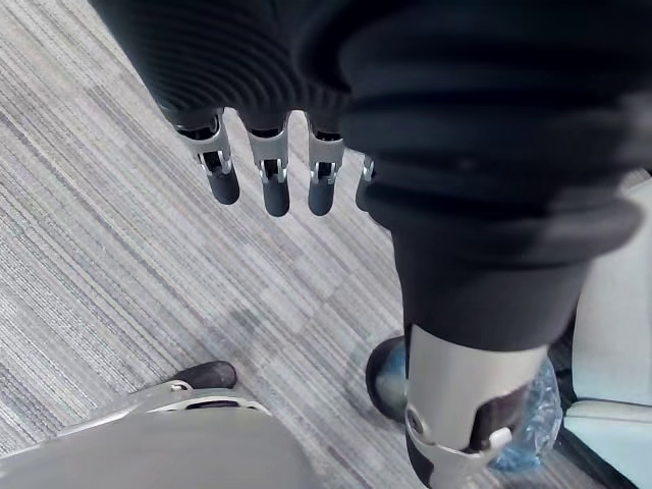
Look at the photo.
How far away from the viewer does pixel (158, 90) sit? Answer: 3.2 inches.
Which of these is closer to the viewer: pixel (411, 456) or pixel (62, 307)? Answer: Pixel (411, 456).
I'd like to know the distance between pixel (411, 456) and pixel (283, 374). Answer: 20.2 inches.
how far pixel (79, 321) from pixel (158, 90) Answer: 21.8 inches.
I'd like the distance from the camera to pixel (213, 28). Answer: 2.4 inches.
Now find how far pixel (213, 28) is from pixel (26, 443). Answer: 24.8 inches.
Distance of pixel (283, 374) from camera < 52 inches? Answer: Yes.
